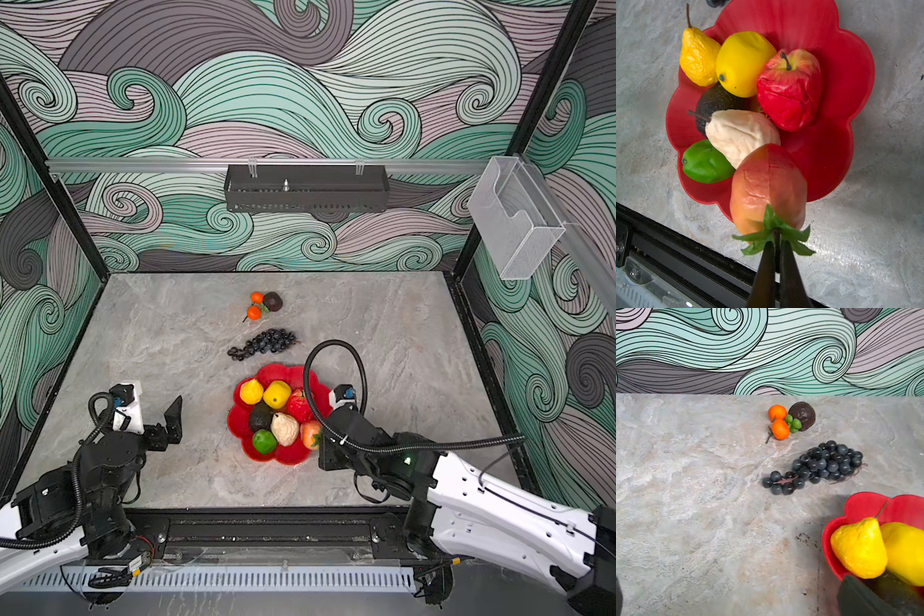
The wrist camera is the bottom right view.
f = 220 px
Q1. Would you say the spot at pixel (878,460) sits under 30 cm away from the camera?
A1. no

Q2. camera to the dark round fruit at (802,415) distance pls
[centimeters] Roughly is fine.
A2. The distance from the camera to the dark round fruit at (802,415) is 51 cm.

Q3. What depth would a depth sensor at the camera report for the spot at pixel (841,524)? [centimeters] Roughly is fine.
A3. The spot at pixel (841,524) appears at a camera distance of 32 cm.

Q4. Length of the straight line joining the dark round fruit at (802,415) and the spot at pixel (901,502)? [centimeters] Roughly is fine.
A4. distance from the dark round fruit at (802,415) to the spot at pixel (901,502) is roughly 23 cm

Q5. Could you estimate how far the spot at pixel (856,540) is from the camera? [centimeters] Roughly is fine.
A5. In this image, the depth of the spot at pixel (856,540) is roughly 27 cm.

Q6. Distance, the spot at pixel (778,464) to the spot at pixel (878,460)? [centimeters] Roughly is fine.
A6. A straight line from the spot at pixel (778,464) to the spot at pixel (878,460) would be 21 cm long.

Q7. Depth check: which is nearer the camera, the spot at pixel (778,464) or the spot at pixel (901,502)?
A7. Of the spot at pixel (778,464) and the spot at pixel (901,502), the camera is closer to the spot at pixel (901,502).

